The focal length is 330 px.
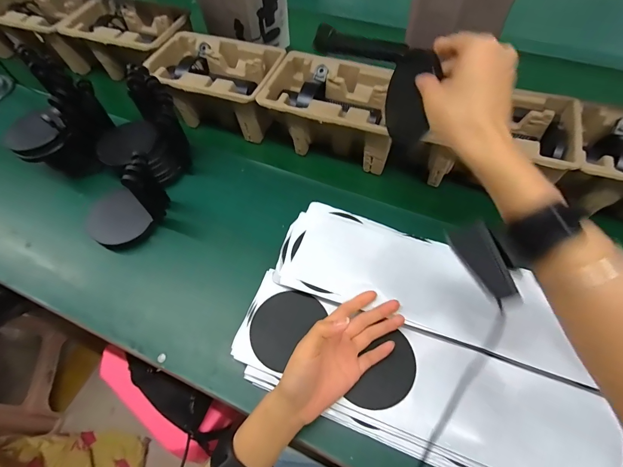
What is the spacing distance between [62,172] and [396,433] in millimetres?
641

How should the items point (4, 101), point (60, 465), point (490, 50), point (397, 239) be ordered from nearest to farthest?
point (490, 50)
point (397, 239)
point (4, 101)
point (60, 465)

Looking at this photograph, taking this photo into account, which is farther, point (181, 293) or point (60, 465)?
point (60, 465)

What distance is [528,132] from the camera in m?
0.491

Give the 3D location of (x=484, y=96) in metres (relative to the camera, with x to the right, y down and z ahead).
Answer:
(0.136, -0.108, 0.260)

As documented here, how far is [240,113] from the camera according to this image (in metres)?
0.560

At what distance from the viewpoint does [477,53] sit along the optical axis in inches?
10.28

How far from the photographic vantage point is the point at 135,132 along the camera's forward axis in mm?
522

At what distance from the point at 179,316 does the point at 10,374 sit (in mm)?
1037

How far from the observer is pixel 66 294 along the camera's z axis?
0.482 m

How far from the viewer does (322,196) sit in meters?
0.590

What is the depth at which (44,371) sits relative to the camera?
3.240 ft

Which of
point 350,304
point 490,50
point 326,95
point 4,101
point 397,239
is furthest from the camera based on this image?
point 4,101

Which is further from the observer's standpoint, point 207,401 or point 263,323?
point 207,401

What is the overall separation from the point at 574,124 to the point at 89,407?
139.7 cm

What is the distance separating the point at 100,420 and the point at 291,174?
3.346 ft

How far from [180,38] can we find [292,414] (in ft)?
2.140

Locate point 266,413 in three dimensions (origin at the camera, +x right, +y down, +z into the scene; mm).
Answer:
(-45, 179, 329)

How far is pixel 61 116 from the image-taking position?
489 mm

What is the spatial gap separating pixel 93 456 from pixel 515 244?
3.991 ft

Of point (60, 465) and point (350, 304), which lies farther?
point (60, 465)

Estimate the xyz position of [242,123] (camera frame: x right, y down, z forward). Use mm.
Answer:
(-120, -192, 576)

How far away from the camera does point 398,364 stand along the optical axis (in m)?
0.374
